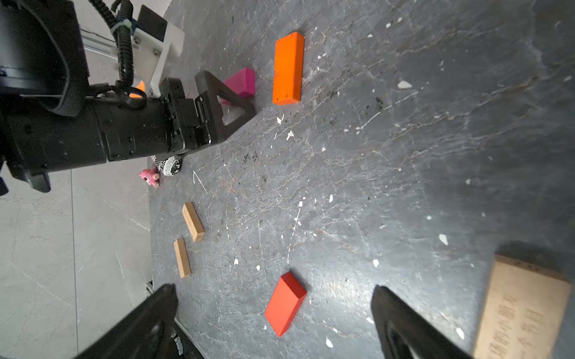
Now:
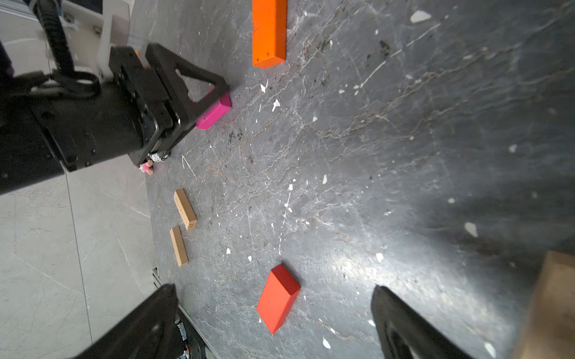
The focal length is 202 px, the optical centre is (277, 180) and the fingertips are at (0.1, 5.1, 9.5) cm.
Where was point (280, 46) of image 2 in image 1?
[297, 91]
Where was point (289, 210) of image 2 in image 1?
[298, 223]
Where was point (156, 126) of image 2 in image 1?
[184, 145]
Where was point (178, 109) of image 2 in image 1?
[210, 130]
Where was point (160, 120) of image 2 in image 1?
[188, 142]
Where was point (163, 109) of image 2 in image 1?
[192, 133]
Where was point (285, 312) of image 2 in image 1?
[292, 316]
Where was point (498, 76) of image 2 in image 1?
[456, 132]
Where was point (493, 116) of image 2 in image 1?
[455, 158]
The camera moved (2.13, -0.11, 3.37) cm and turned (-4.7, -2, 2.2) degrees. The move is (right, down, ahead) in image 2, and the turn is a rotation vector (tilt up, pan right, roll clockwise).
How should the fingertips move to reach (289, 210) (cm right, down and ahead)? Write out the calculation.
In image 1: (298, 223)
Lens distortion: small
Corrected for the turn = (298, 223) rotated by (4.7, 2, -2.2) degrees = (306, 205)
Parallax in x = 306 − 289 = 17 px
Pixels from centre = 306 − 277 = 29 px
Depth = (focal length × move right − pixels from centre × move ahead) ÷ parallax = (202 × 2.13 − 29 × 3.37) ÷ 17 = (430.26 − 97.73) ÷ 17 = 332.53 ÷ 17 = 19.6 cm
Right of the camera = (x − centre x) × depth ÷ focal length = (289 − 277) × 19.6 ÷ 202 = 1.2 cm
Down from the camera = (y − centre y) × depth ÷ focal length = (210 − 180) × 19.6 ÷ 202 = 2.9 cm
Offset = (right, down, depth) − fingertips = (1.2, 2.9, 19.6) − (0.1, 5.1, 9.5) = (1.1, -2.2, 10.1) cm
Between the fingers? no
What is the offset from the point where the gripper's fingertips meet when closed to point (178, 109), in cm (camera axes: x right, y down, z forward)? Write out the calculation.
In image 1: (210, 130)
Lens distortion: small
Corrected for the turn = (210, 130) rotated by (4.7, 2, -2.2) degrees = (214, 115)
Parallax in x = 214 − 178 = 36 px
Pixels from centre = 214 − 277 = -63 px
Depth = (focal length × move right − pixels from centre × move ahead) ÷ parallax = (202 × 2.13 − (-63) × 3.37) ÷ 36 = (430.26 − (-212.31)) ÷ 36 = 642.57 ÷ 36 = 17.8 cm
Right of the camera ≈ -8.7 cm
Down from the camera ≈ -5.8 cm
Offset = (right, down, depth) − fingertips = (-8.7, -5.8, 17.8) − (0.1, 5.1, 9.5) = (-8.8, -10.9, 8.3) cm
Between the fingers? no
